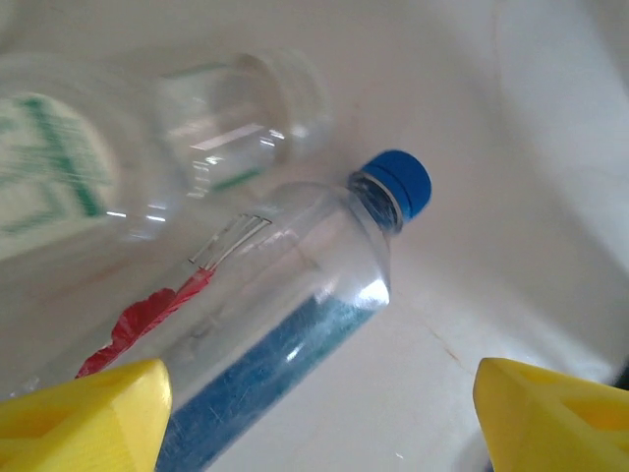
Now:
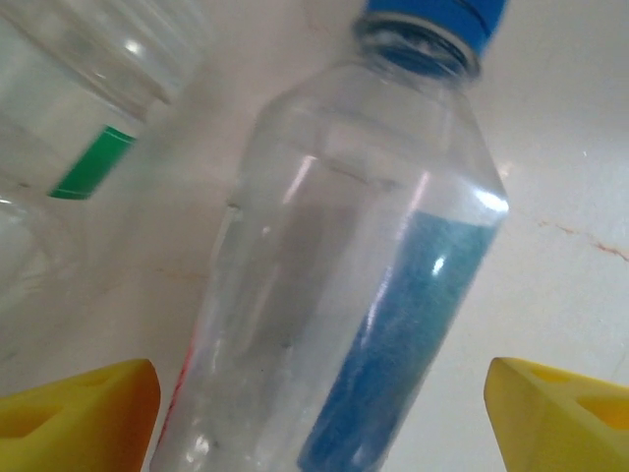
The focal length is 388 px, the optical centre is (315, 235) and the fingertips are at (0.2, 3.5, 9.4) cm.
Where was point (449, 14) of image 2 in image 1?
[397, 192]
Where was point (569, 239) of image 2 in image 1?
[434, 341]
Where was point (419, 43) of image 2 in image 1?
[379, 199]
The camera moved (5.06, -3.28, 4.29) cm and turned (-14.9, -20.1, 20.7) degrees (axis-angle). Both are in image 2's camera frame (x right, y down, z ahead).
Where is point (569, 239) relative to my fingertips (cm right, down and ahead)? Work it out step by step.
Match in image 1: (434, 341)
Lens distortion: small
Without the rotation = (434, 341) rotated by (14.9, 20.1, -20.7) degrees = (620, 165)
Parallax in y = 165 − 239 = -74 px
Pixels from centre = 165 − 235 = -70 px
Depth = (focal length × move down − pixels from centre × move ahead) / parallax = (388 × (-3.28) − (-70) × 4.29) / (-74) = (-1272.64 − (-300.3)) / (-74) = -972.34 / (-74) = 13.1 cm
Right of the camera = (x − centre x) × depth / focal length = (569 − 315) × 13.1 / 388 = 8.6 cm
Down from the camera = (y − centre y) × depth / focal length = (239 − 235) × 13.1 / 388 = 0.1 cm
From the fingertips = (right, down, depth) − fingertips = (8.6, 0.1, 13.1) − (0.2, 3.5, 9.4) = (8.4, -3.4, 3.7) cm
Between the fingers? no
